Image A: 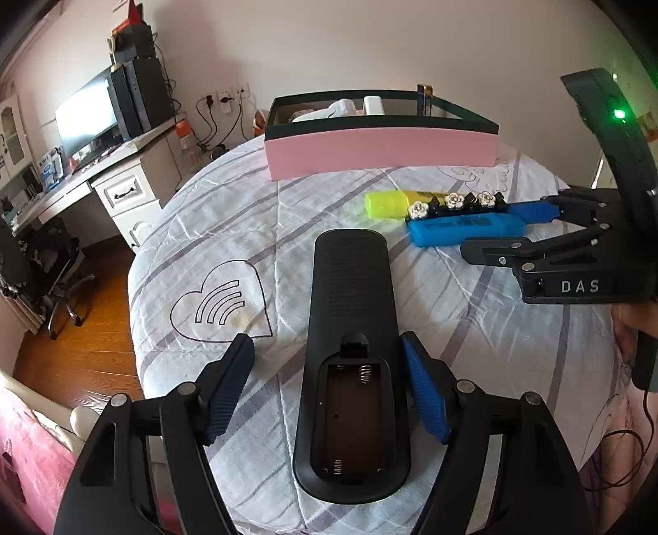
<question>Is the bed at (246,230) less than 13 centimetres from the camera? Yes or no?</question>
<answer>No</answer>
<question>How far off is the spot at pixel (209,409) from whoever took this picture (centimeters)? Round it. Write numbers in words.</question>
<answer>Seven centimetres</answer>
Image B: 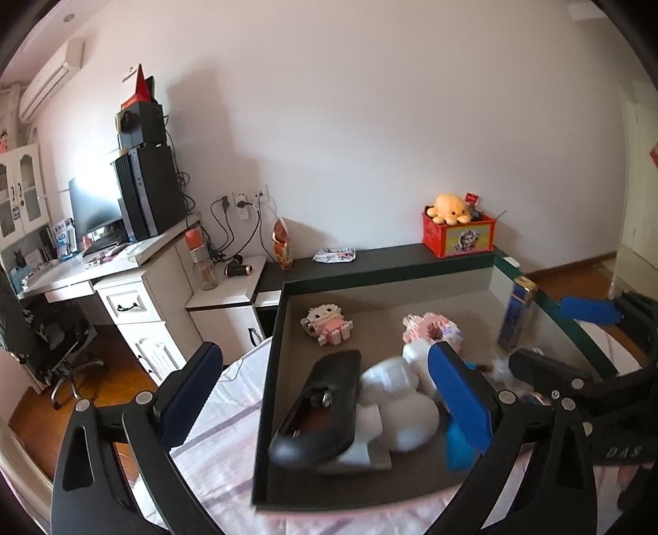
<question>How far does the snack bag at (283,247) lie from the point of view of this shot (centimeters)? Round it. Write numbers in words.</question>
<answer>One hundred twelve centimetres</answer>
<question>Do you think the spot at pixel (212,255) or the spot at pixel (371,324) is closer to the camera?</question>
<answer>The spot at pixel (371,324)</answer>
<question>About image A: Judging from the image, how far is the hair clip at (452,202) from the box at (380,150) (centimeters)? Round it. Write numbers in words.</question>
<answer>Eleven centimetres</answer>
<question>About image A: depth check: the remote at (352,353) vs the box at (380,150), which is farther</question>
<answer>The box</answer>
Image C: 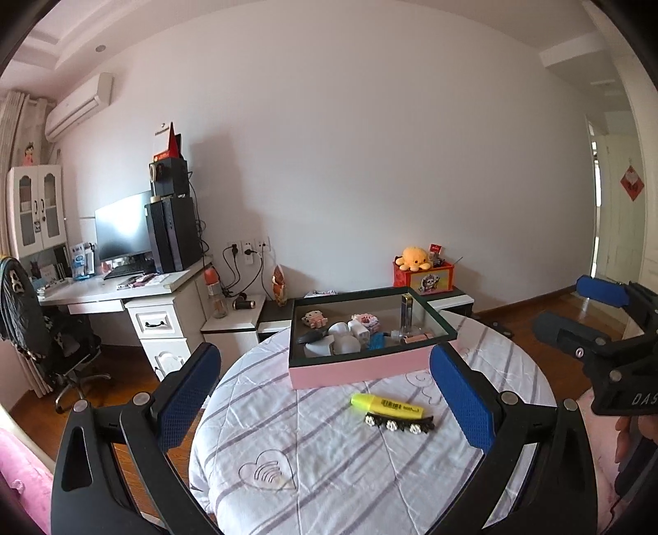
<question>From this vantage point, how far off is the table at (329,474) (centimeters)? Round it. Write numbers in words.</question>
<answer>Twenty-two centimetres</answer>
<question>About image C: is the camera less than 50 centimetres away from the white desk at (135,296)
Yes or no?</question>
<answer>No</answer>
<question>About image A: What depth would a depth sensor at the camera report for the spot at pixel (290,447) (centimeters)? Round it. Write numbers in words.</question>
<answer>Nine centimetres</answer>
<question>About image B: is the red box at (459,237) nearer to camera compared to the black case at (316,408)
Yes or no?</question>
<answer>No</answer>
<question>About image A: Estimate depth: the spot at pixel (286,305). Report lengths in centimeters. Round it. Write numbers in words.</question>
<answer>Fourteen centimetres</answer>
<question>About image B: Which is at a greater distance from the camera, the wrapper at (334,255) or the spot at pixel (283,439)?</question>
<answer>The wrapper at (334,255)</answer>
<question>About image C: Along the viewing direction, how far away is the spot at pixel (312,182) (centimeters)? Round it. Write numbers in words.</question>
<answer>One hundred thirty-nine centimetres</answer>
